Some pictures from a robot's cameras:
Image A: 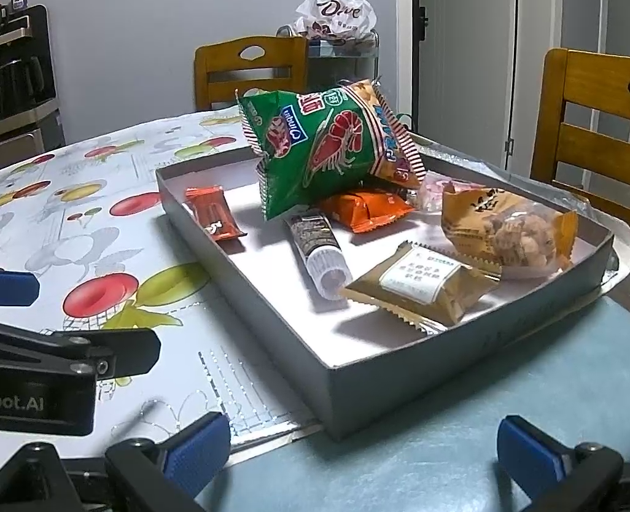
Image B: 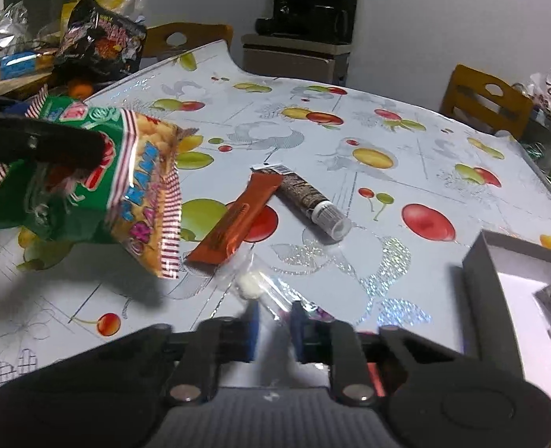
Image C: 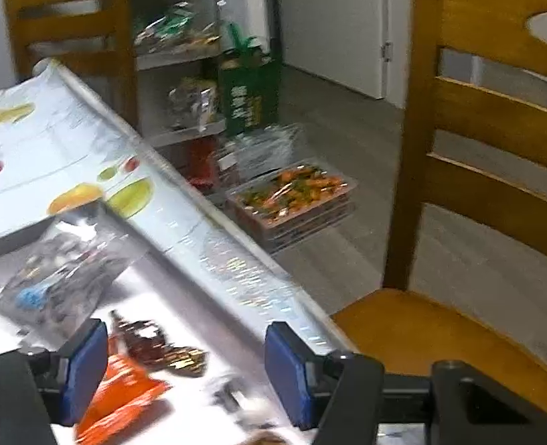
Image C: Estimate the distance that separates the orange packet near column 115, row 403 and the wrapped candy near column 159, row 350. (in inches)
About 1.7 inches.
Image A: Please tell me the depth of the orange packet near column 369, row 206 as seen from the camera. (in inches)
That's 12.5 inches.
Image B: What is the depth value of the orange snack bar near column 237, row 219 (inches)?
It's roughly 8.8 inches from the lens.
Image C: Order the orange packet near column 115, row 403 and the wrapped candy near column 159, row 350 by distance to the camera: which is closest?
The orange packet, it seems.
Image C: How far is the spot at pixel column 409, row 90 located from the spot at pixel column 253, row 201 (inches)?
About 38.2 inches, straight-line.
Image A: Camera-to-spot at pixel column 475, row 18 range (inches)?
91.6 inches, roughly.
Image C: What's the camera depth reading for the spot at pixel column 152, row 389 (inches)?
Estimated at 9.1 inches.
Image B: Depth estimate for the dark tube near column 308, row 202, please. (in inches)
About 9.4 inches.
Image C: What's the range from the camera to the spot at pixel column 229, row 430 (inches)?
About 9.1 inches from the camera.
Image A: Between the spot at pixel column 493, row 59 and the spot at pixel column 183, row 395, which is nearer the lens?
It's the spot at pixel column 183, row 395.
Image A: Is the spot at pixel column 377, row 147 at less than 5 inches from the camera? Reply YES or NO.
NO
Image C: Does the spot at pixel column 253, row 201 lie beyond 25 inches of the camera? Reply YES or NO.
YES
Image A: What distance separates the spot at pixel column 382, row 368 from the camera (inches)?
6.2 inches or so.
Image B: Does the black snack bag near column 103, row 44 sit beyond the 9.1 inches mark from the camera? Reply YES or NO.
YES
